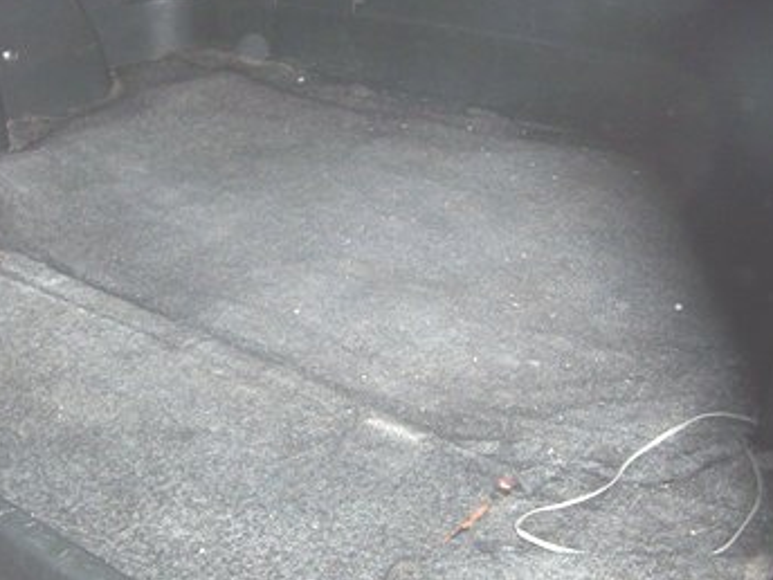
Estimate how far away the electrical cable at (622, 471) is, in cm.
80.5
